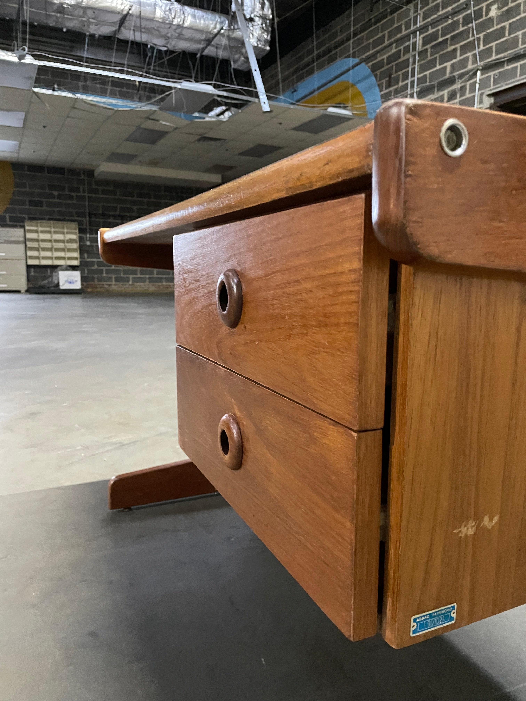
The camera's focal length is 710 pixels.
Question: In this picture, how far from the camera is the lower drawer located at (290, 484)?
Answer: 64.5 centimeters.

